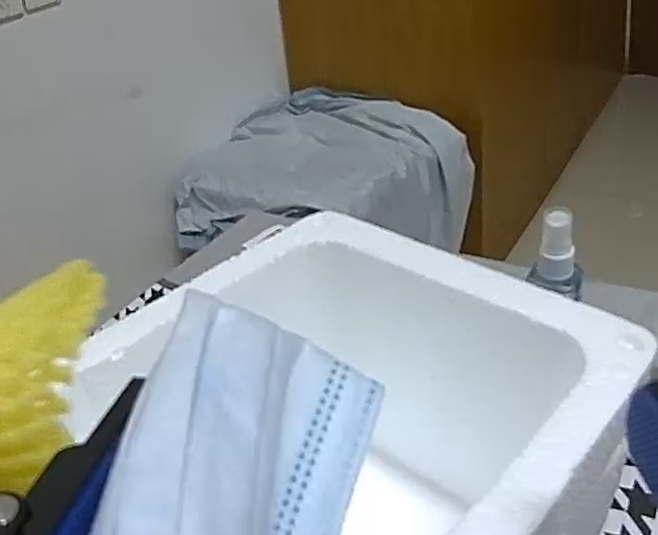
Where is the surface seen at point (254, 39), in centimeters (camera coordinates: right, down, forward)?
(-21.1, -60.4, 149.4)

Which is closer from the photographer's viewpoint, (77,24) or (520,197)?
(77,24)

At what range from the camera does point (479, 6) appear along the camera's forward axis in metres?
1.253

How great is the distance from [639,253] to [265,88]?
1281mm

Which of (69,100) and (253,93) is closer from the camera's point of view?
(69,100)

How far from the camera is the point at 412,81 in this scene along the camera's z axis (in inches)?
56.48

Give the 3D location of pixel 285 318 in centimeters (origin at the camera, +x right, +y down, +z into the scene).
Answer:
(-2.0, 2.3, 26.8)

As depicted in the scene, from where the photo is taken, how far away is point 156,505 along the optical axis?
0.264 ft

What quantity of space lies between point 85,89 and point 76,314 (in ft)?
3.819

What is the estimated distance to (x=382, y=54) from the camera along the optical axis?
1.445 metres

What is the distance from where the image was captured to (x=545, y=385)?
0.689 ft

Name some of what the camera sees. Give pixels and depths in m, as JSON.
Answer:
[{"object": "blue mask", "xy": [225, 508], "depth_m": 0.088}, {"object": "foam box", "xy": [591, 431], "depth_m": 0.154}]

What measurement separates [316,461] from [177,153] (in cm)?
136.9

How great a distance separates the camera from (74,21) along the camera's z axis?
105.4 cm

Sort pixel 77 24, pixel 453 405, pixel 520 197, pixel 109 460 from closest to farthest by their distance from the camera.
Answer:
pixel 109 460 < pixel 453 405 < pixel 77 24 < pixel 520 197

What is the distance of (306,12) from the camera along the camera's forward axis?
1502 mm

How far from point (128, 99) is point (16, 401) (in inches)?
49.00

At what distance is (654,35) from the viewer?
10.017 feet
